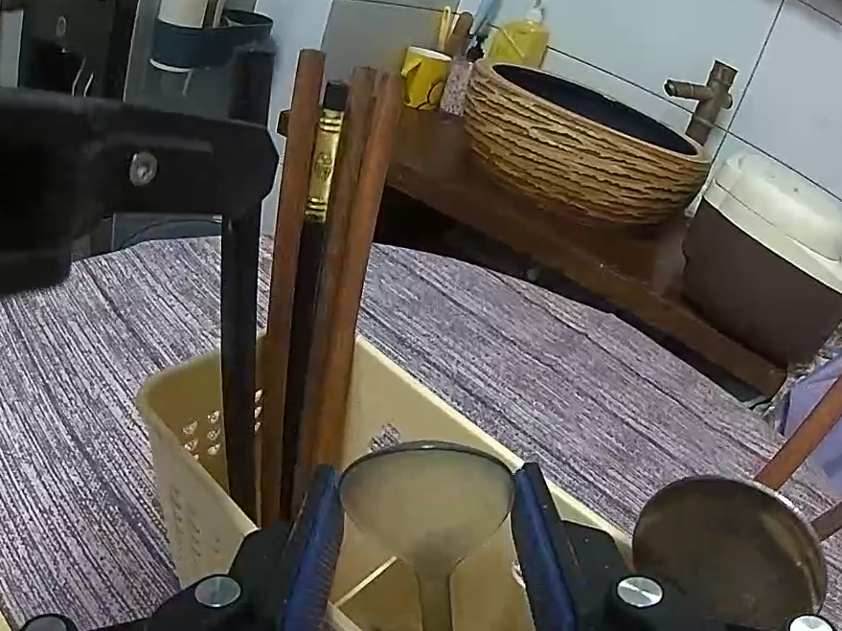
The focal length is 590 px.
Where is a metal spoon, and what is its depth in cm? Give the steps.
Position in the image: (425, 491)
Edges: (340, 486), (475, 553)
Apparent size = sqrt((475 - 340)^2 + (553 - 486)^2) = 151 px
Physical size ≈ 3.1 cm
Distance from the camera = focal length * physical size / apparent size = 590 * 3.1 / 151 = 12.1 cm
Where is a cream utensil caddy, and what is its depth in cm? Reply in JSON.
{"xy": [196, 469], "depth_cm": 12.5}
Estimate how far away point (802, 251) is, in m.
0.537
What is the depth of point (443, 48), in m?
1.070
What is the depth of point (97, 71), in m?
0.696
